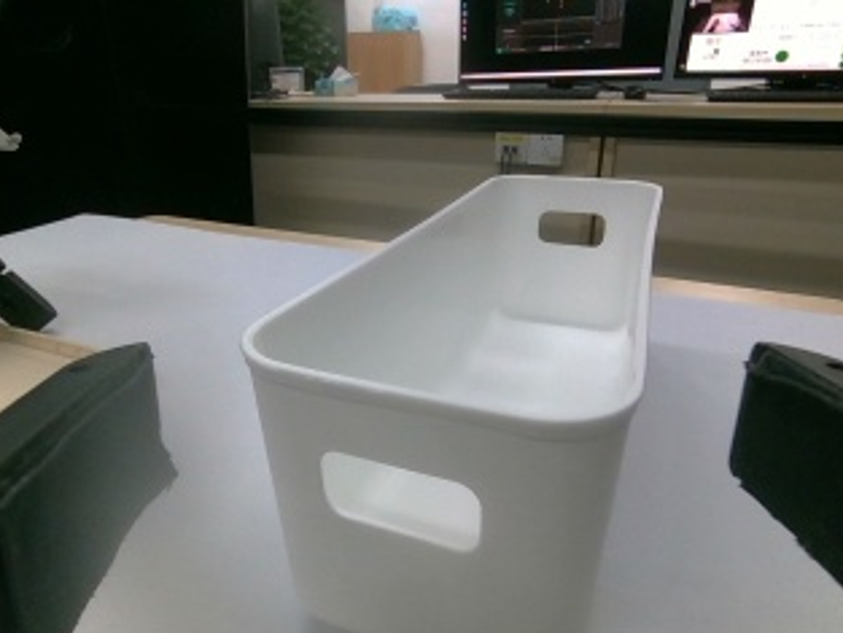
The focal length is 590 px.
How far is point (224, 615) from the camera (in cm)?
18.9
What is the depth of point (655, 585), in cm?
19.8
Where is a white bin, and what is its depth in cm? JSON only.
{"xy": [445, 370], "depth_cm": 31.8}
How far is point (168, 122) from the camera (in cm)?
152.4
